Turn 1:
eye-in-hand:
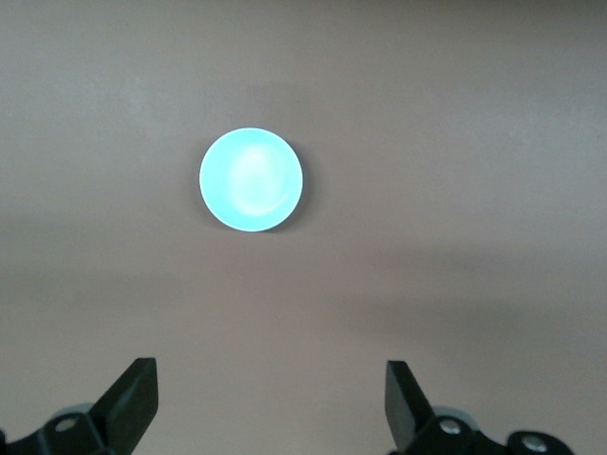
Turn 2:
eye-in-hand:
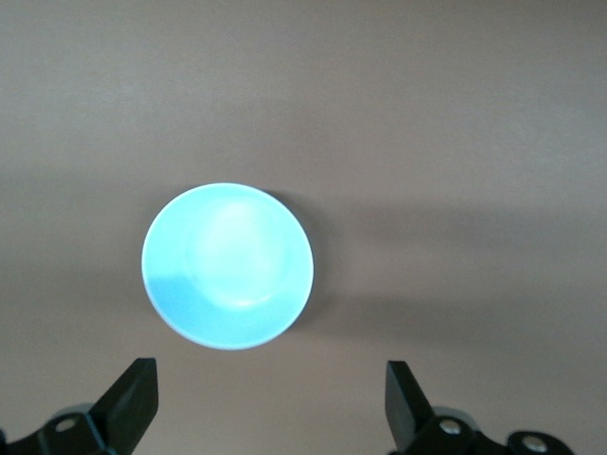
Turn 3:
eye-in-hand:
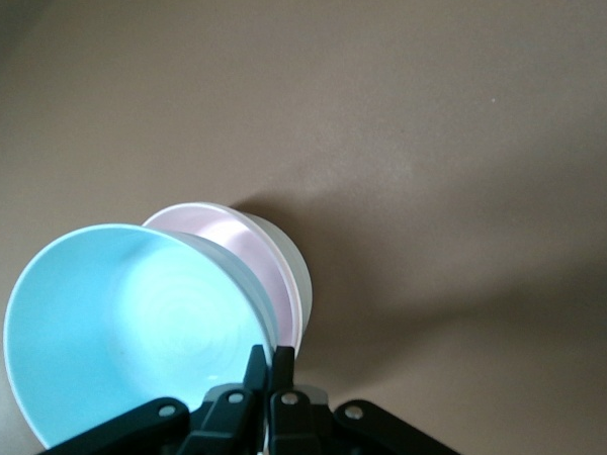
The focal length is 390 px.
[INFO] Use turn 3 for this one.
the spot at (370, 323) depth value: 23.5 centimetres
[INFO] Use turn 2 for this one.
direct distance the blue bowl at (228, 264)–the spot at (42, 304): 16.2 centimetres
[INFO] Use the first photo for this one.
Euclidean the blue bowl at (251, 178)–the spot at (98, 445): 40.9 centimetres
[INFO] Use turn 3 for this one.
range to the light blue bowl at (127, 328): 19.9 centimetres
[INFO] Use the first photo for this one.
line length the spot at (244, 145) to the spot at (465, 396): 44.3 centimetres
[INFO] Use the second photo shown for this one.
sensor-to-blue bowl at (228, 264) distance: 31.1 centimetres
